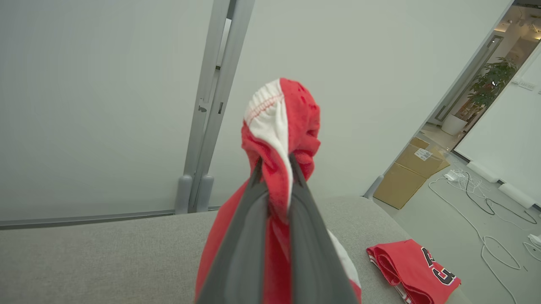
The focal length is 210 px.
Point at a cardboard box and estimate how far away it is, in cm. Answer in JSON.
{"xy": [414, 168], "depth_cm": 118.5}
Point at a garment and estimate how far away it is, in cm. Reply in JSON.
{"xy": [425, 283], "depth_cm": 39.1}
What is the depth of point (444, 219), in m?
1.469
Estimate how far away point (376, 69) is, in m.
0.681
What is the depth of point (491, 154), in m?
2.550
